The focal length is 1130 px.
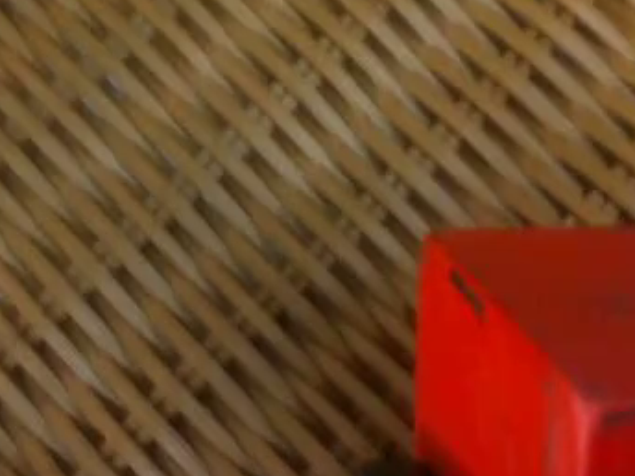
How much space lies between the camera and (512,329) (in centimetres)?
9.1

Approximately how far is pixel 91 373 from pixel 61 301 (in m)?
0.012

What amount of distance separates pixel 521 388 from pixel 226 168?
97 millimetres

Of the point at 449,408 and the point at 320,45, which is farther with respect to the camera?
the point at 320,45

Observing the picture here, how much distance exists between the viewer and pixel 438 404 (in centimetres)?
11.2

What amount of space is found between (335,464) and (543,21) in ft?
0.251

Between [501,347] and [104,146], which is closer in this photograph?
[501,347]

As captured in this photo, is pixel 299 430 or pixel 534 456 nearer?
pixel 534 456

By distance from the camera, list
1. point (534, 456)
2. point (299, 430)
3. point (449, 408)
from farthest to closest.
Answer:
point (299, 430), point (449, 408), point (534, 456)

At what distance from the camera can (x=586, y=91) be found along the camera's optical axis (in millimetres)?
179

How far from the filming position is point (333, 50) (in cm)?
18.3

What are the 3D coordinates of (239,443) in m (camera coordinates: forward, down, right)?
(0.166, 0.030, -0.012)

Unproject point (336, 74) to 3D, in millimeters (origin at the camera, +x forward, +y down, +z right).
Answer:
(181, -26, 3)

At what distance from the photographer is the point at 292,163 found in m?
0.177

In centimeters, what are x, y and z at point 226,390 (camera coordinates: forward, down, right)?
(16.8, 2.3, -1.4)

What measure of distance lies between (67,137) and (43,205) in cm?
1.2

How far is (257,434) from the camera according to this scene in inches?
6.54

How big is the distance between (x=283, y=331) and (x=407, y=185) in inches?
1.17

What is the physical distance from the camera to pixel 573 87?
7.05 inches

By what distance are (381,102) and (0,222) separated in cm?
6.3

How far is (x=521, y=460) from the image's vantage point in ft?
0.288

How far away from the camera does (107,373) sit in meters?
0.169

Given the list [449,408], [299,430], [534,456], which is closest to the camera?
[534,456]
